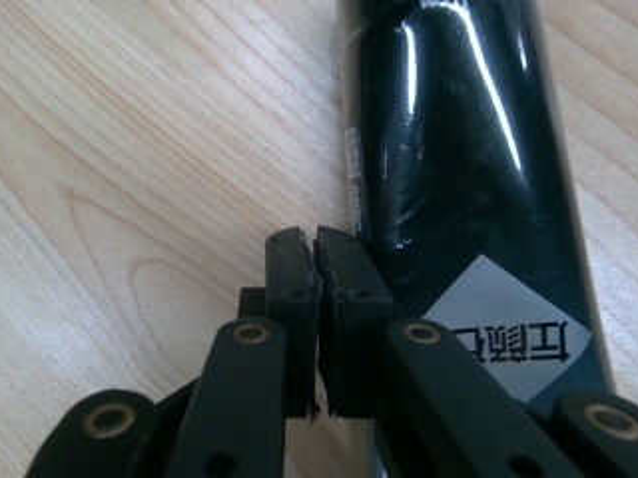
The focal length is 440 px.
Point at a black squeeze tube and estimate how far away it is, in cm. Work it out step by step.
Pixel: (461, 186)
Edges: (355, 224), (568, 182)
Apparent size = √((568 - 355)² + (224 - 182)²) = 217 px
Physical size ≈ 4.2 cm
Depth = focal length · physical size / apparent size = 440 · 4.2 / 217 = 8.5 cm
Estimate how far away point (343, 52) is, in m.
0.096
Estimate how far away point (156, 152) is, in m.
0.124
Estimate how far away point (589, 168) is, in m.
0.108
